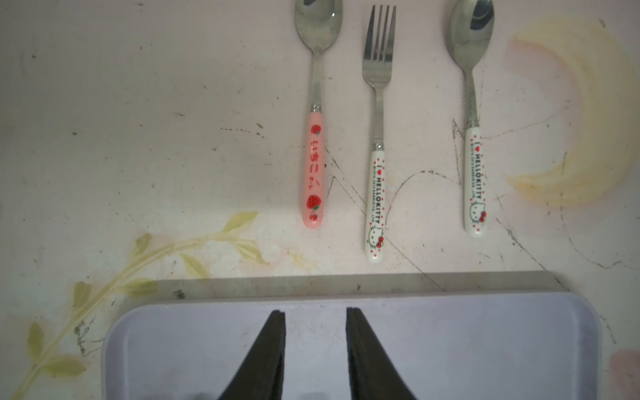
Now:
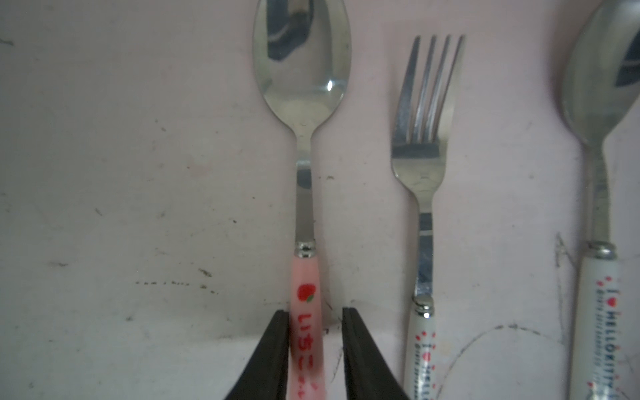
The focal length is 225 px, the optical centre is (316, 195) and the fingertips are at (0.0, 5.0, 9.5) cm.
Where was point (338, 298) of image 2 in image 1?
[332, 146]
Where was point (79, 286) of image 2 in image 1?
[189, 128]
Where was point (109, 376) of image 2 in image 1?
[198, 183]
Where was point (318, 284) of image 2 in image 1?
[322, 128]
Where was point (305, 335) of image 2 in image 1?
[314, 152]
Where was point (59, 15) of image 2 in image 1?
out of view
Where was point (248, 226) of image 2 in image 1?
[285, 101]
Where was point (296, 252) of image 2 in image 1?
[311, 110]
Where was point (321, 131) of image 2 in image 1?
[326, 53]
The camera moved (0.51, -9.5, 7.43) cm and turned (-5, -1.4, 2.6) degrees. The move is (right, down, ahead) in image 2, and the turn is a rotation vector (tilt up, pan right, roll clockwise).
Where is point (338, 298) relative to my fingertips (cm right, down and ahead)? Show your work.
Same point in image 1: (332, 146)
Lens distortion: small
Corrected for the turn = (332, 146) rotated by (5, 1.4, -2.6) degrees = (335, 124)
Disparity in y = 124 − 298 = -174 px
Pixels from centre = 124 − 195 = -71 px
Depth = (focal length × move down − pixels from centre × move ahead) / disparity = (225 × (-9.5) − (-71) × 7.43) / (-174) = (-2137.5 − (-527.53)) / (-174) = -1609.97 / (-174) = 9.3 cm
Right of the camera ≈ 0.9 cm
Down from the camera ≈ 4.0 cm
From the fingertips = (right, down, depth) − fingertips = (0.9, 4.0, 9.3) − (0.0, 5.0, 9.5) = (0.9, -1.0, -0.2) cm
Between the fingers? maybe
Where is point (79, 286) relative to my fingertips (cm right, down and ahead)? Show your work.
Same point in image 1: (189, 128)
Lens distortion: small
Corrected for the turn = (189, 128) rotated by (5, 1.4, -2.6) degrees = (189, 113)
Disparity in y = 113 − 286 = -173 px
Pixels from centre = 113 − 195 = -82 px
Depth = (focal length × move down − pixels from centre × move ahead) / disparity = (225 × (-9.5) − (-82) × 7.43) / (-173) = (-2137.5 − (-609.26)) / (-173) = -1528.24 / (-173) = 8.8 cm
Right of the camera ≈ -9.4 cm
Down from the camera ≈ 3.4 cm
From the fingertips = (right, down, depth) − fingertips = (-9.4, 3.4, 8.8) − (0.0, 5.0, 9.5) = (-9.4, -1.6, -0.7) cm
Between the fingers? no
